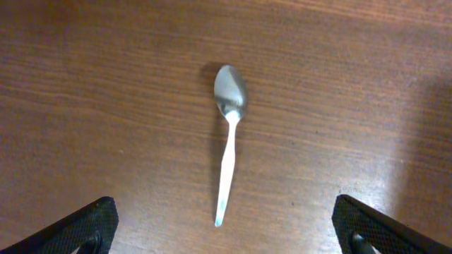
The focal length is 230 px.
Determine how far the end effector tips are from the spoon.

9.7 centimeters

